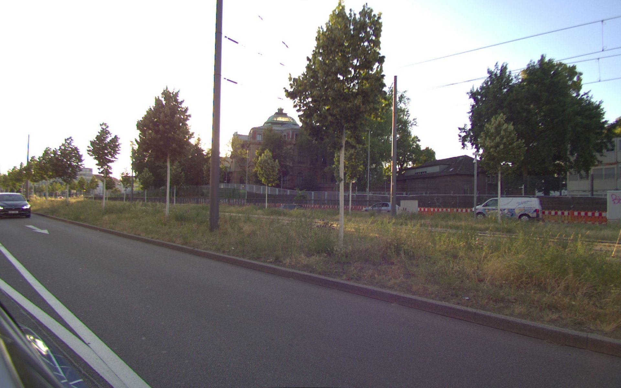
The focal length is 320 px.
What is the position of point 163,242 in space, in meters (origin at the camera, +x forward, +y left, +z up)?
(9.32, 4.11, -1.38)

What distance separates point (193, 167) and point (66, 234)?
6053cm

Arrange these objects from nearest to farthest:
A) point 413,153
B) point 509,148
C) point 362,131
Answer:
point 362,131
point 509,148
point 413,153

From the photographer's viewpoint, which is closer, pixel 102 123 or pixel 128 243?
pixel 128 243

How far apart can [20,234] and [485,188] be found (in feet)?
206

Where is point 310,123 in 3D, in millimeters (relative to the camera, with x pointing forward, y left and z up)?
(7968, -116, 1674)

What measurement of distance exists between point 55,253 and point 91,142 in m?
15.5

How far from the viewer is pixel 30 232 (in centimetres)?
1278

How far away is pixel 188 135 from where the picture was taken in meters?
15.7

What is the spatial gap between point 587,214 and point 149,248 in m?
29.2

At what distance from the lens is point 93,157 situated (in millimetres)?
20716

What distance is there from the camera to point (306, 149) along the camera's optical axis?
239ft

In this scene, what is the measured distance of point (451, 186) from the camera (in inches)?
2320

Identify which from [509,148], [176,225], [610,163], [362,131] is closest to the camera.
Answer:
[362,131]

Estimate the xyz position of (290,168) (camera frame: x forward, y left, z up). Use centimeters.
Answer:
(7047, 334, 508)

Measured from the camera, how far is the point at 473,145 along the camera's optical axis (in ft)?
132

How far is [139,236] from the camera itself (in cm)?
1088

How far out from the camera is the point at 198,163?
71187 millimetres

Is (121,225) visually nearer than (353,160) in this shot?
Yes

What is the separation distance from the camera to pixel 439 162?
70.6 meters

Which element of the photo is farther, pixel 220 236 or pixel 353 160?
pixel 353 160

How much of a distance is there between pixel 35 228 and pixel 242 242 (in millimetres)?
11887

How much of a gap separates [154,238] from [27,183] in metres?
50.4
